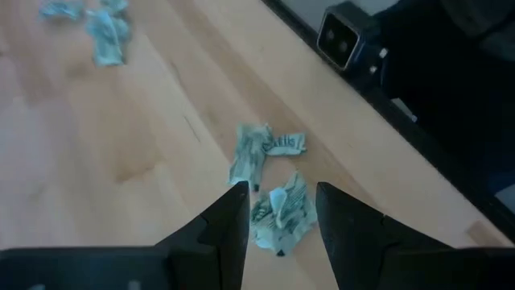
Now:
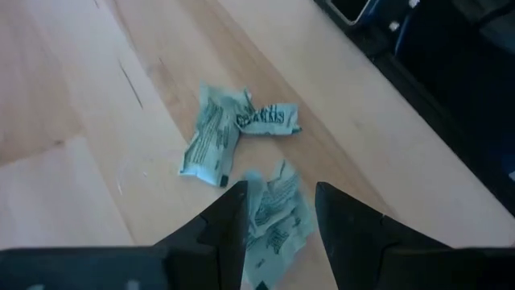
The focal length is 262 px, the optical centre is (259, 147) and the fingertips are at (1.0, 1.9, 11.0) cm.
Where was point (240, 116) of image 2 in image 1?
[264, 144]
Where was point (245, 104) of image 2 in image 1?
[267, 135]
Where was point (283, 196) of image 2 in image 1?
[297, 200]
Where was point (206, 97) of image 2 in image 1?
[241, 133]
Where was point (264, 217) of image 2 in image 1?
[284, 215]
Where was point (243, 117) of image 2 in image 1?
[266, 144]
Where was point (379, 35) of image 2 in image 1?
[365, 75]
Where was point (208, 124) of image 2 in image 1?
[244, 150]
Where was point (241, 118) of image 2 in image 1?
[265, 145]
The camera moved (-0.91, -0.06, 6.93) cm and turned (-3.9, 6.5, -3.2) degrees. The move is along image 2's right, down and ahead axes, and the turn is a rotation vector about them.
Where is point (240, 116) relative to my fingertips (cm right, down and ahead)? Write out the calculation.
Match in image 1: (264, 144)
Lens distortion: small, but there's too little parallax to triangulate reliably
Estimated depth ≈ 14.9 cm
Right of the camera = (x - centre x) × depth / focal length = (240 - 259) × 14.9 / 262 = -1.1 cm
Down from the camera = (y - centre y) × depth / focal length = (116 - 147) × 14.9 / 262 = -1.8 cm
Offset = (right, down, depth) - fingertips = (-1.1, -1.8, 14.9) - (1.0, 1.9, 11.0) = (-2.1, -3.7, 3.9) cm
If I closed now, would that point be between the fingertips? no
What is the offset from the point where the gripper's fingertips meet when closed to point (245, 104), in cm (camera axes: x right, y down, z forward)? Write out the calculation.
Match in image 1: (267, 135)
Lens distortion: small
Without the rotation = (267, 135) rotated by (3.9, -6.5, 3.2) degrees = (238, 117)
Disparity in y = 117 - 104 = 13 px
Pixels from centre = 117 - 147 = -30 px
Depth = (focal length × move down - pixels from centre × move ahead) / disparity = (262 × (-0.06) - (-30) × 6.93) / 13 = (-15.72 - (-207.9)) / 13 = 192.18 / 13 = 14.8 cm
Right of the camera = (x - centre x) × depth / focal length = (245 - 259) × 14.8 / 262 = -0.8 cm
Down from the camera = (y - centre y) × depth / focal length = (104 - 147) × 14.8 / 262 = -2.4 cm
Offset = (right, down, depth) - fingertips = (-0.8, -2.4, 14.8) - (1.0, 1.9, 11.0) = (-1.8, -4.3, 3.8) cm
If I closed now, would that point be between the fingertips? no
